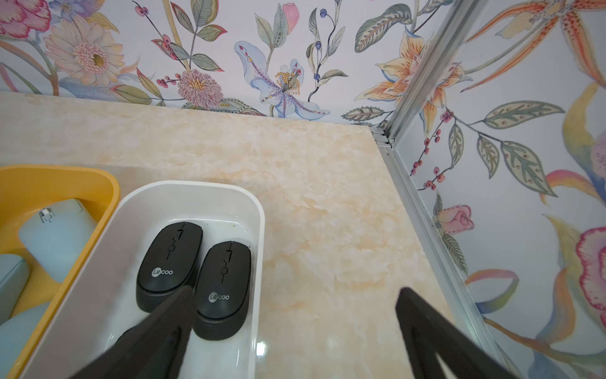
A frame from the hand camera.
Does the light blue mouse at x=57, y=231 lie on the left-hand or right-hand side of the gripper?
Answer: left
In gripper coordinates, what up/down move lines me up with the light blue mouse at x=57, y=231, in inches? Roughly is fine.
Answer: down by 2in
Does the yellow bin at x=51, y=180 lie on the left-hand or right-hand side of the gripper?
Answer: left
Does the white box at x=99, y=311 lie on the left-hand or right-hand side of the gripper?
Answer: left
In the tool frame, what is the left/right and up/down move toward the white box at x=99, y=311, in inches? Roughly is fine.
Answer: left by 8in, then down by 4in
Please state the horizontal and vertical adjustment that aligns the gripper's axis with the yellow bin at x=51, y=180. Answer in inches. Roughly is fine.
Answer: left by 12in, then down by 1in
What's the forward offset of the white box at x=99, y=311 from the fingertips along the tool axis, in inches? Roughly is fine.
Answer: 3in
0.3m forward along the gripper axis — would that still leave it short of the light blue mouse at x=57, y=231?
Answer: no
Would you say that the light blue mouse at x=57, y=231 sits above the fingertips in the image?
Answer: yes
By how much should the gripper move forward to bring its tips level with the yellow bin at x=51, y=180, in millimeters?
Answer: 162mm
